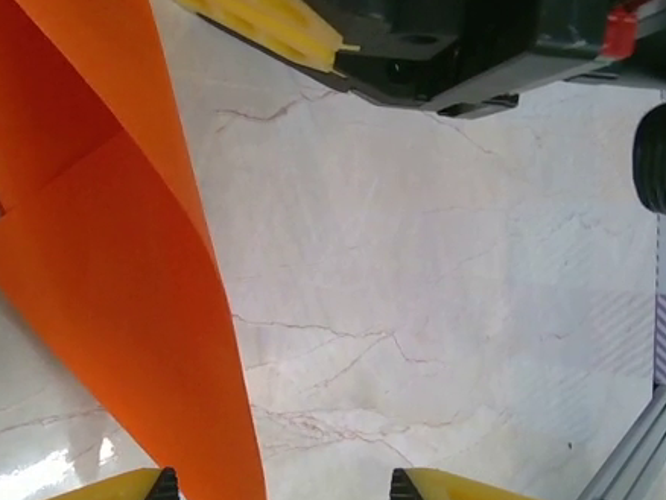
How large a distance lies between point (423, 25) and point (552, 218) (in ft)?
0.861

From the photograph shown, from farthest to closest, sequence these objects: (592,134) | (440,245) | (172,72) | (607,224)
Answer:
(607,224) → (592,134) → (440,245) → (172,72)

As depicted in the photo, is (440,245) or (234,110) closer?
(234,110)

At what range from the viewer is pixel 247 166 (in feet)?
0.508

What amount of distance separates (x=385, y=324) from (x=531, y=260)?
5.11 inches

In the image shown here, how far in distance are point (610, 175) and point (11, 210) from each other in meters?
0.389

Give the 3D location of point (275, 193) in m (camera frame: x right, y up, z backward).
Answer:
(-0.016, 0.015, -0.163)

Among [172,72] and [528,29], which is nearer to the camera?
[528,29]

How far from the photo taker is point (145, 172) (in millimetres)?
124

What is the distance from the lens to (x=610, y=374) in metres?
0.433

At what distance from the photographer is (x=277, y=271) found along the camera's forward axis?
0.165 metres

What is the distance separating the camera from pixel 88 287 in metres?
0.117

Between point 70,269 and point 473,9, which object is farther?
point 70,269

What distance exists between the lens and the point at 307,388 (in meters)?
0.177

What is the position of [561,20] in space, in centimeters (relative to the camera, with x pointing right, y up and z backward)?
(2.7, 2.7, -7.5)

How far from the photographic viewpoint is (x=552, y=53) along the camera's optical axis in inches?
3.02

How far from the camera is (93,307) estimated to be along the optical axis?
118mm

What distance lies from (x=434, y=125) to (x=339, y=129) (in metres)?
0.057

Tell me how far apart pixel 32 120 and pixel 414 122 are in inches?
5.50

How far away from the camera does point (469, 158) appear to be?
9.87 inches

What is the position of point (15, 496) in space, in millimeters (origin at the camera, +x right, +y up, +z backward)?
(-62, -48, -109)

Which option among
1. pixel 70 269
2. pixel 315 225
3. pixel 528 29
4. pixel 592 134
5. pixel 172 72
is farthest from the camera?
pixel 592 134

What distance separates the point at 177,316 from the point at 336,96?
9.0cm
